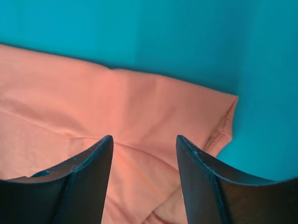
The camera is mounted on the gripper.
the orange cloth located at (70, 103) camera distance:
252 millimetres
point (80, 64) or point (62, 191) nearer camera:
point (62, 191)
point (128, 23) camera depth:
199 millimetres
point (119, 88) distance from lens:
215 millimetres
the orange cloth located at (70, 103) distance from point (83, 8):
121 millimetres
